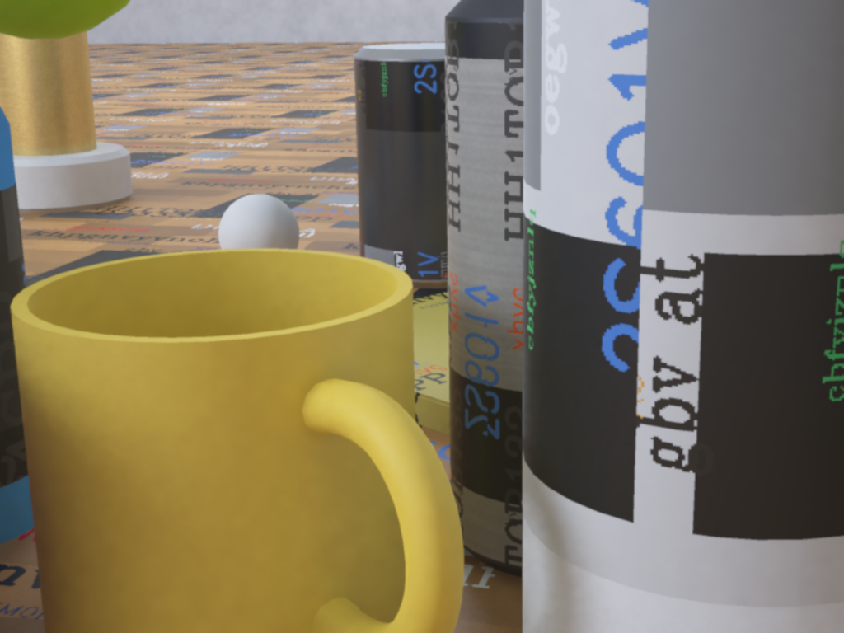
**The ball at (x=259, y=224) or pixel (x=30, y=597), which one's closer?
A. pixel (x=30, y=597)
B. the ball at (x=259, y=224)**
A

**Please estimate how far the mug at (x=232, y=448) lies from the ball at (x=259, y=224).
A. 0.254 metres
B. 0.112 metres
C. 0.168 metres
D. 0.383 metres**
D

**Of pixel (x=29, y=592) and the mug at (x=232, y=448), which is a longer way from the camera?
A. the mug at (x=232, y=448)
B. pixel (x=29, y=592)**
B

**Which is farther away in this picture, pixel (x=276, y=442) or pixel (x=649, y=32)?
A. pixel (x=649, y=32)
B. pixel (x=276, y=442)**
B

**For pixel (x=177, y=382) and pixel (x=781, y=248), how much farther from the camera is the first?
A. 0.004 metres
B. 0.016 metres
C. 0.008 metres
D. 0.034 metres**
D

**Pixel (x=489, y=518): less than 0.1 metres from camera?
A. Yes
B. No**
B

